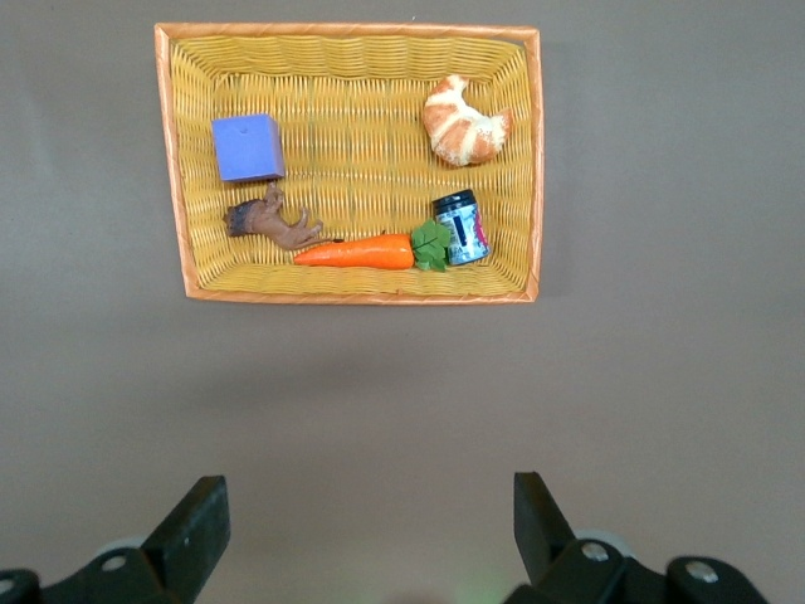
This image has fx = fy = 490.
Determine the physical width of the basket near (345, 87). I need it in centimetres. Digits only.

39.5

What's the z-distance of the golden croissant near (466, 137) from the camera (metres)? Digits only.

0.523

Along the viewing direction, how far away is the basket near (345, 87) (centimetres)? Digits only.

55.9

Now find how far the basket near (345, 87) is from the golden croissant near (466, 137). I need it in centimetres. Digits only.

15.6

